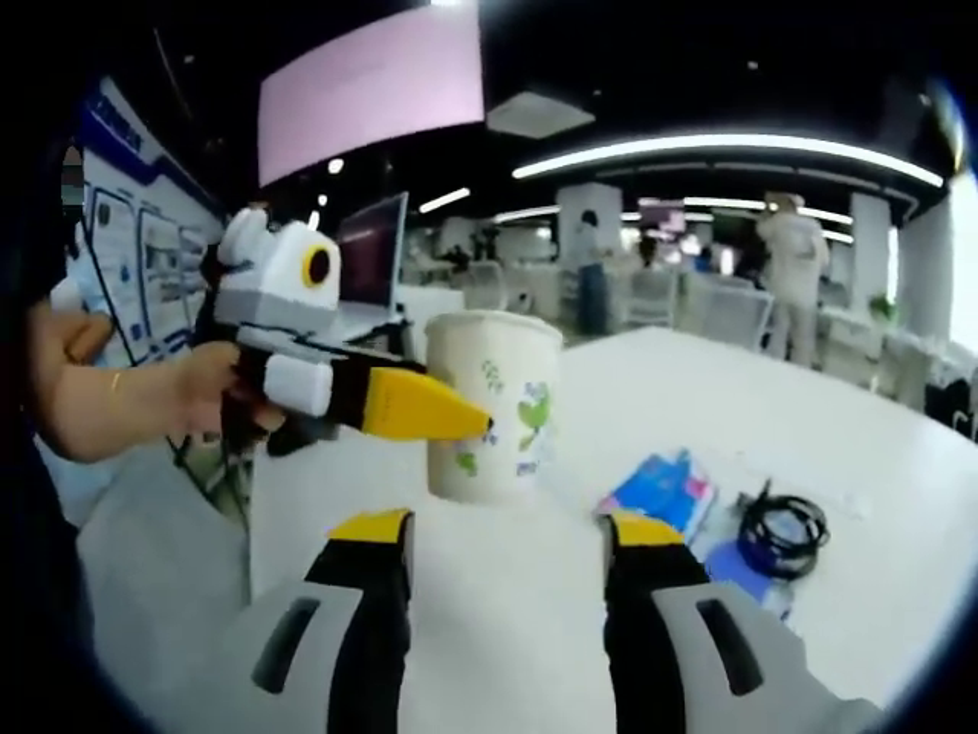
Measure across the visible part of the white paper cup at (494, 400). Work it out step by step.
Real size ~ 8.0 cm
Opposite edges: (494, 312), (494, 502)
Apparent size = 502 - 312 = 190 px
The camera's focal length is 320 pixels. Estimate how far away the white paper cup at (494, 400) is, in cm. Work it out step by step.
Depth = focal length * real size / apparent size = 320 * 8.0 / 190 = 13.5 cm
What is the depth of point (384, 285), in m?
0.569
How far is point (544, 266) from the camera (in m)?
4.220
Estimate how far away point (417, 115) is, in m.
0.442
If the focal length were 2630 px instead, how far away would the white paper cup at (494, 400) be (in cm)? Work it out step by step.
Depth = focal length * real size / apparent size = 2630 * 8.0 / 190 = 110.7 cm
